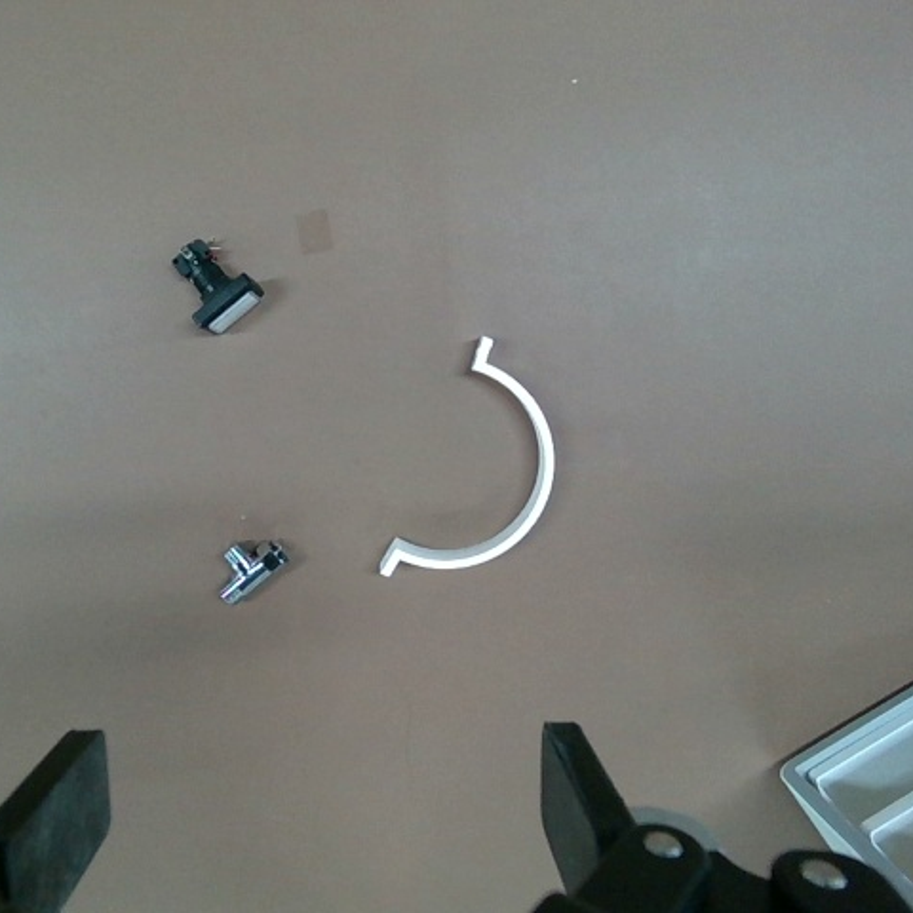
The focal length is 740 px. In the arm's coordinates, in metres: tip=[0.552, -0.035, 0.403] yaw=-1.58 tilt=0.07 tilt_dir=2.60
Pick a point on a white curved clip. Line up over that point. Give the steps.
White curved clip: at (442, 560)
Going straight down, the gripper lands at: (381, 464)
Gap right in the picture ≈ 0.045 m
Gap up in the picture ≈ -0.073 m
Picture right, in the arm's axes = (cos(yaw), sin(yaw)) = (cos(-1.58), sin(-1.58)) = (-0.009, -1.000)
Picture up, in the arm's axes = (-sin(yaw), cos(yaw)) = (1.000, -0.009)
Move = gap right * picture right + gap up * picture up = 0.045 * (-0.009, -1.000) + (-0.073) * (1.000, -0.009) = (-0.073, -0.044) m
New position = tip + move = (0.552, -0.035) + (-0.073, -0.044) = (0.479, -0.079) m
Length of the move = sqrt((-0.073)^2 + (-0.044)^2) = 0.085 m
Lined up to begin with (within 0.02 m)? 0.085 >= 0.02, so no
